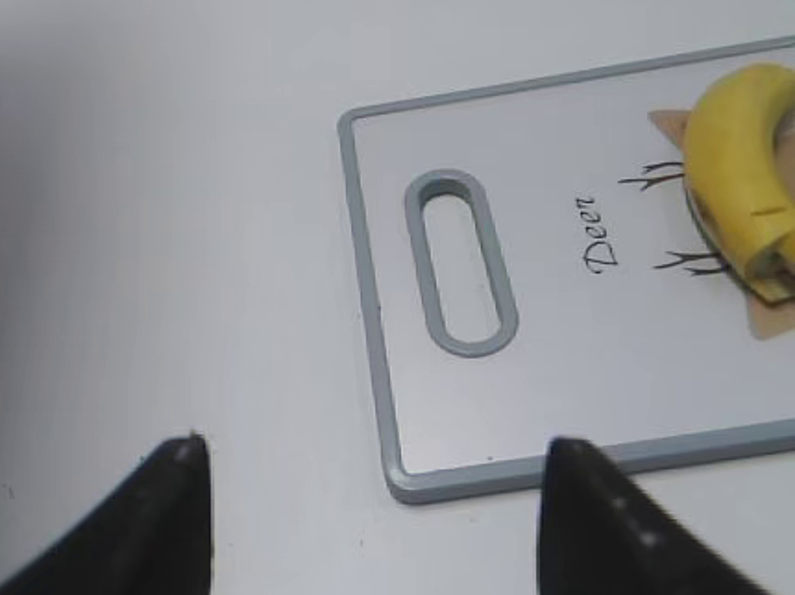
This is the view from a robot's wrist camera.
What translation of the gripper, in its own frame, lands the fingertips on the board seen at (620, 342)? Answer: Right: 4.2 inches, then down: 3.6 inches, then forward: 9.6 inches
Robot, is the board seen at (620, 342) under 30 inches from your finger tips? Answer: Yep
